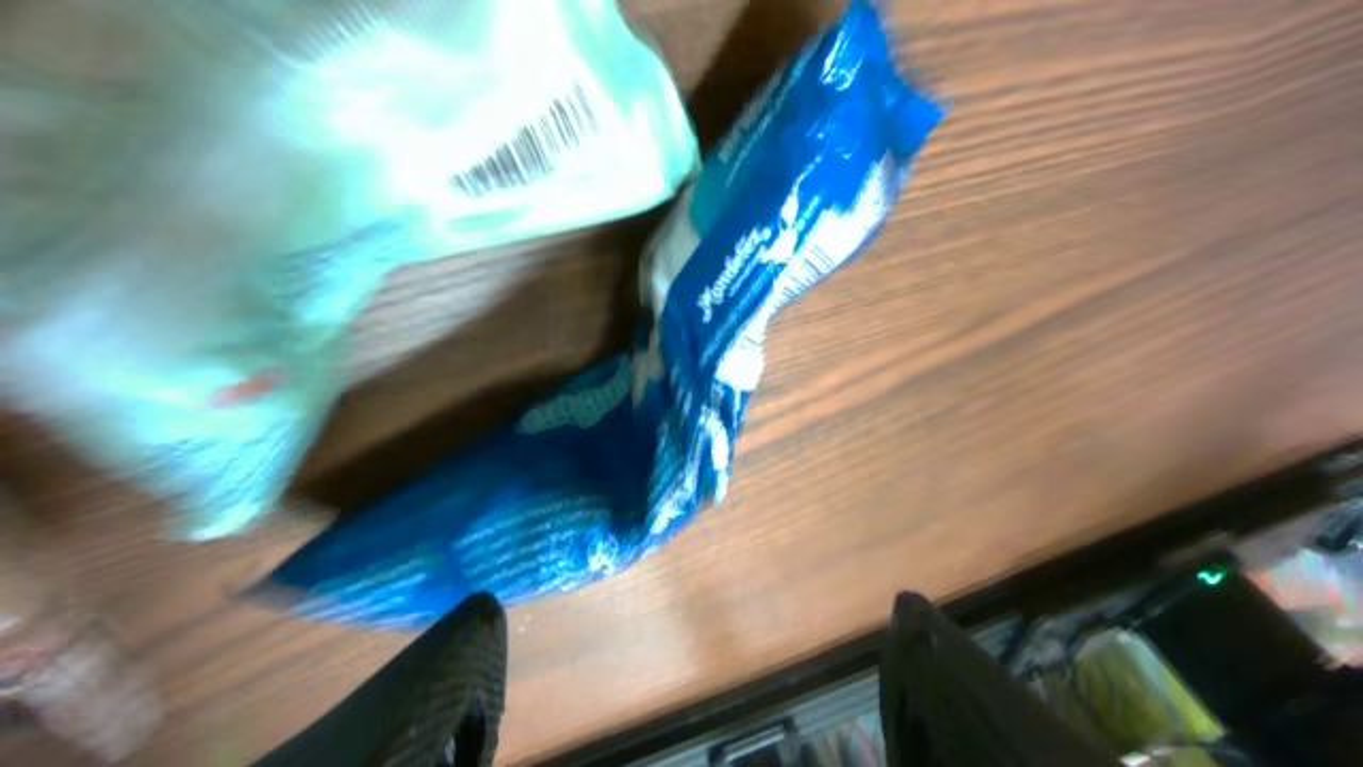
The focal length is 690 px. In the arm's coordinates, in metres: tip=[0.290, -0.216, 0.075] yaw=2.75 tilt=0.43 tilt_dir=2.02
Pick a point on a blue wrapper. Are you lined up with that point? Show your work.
Blue wrapper: at (569, 493)
Where the gripper would land: (561, 298)
Gap right in the image ≈ -0.008 m
Gap up in the image ≈ -0.025 m
Image right, in the arm's axes = (cos(yaw), sin(yaw)) = (cos(2.75), sin(2.75)) = (-0.924, 0.382)
Image up, in the arm's axes = (-sin(yaw), cos(yaw)) = (-0.382, -0.924)
Move = gap right × image right + gap up × image up = -0.008 × (-0.924, 0.382) + (-0.025) × (-0.382, -0.924) = (0.017, 0.020) m
Goal = tip + move = (0.290, -0.216) + (0.017, 0.020) = (0.307, -0.196) m
Distance to move = √(0.017² + 0.020²) = 0.026 m
Lined up (within 0.02 m)? 0.026 ≥ 0.02, so no
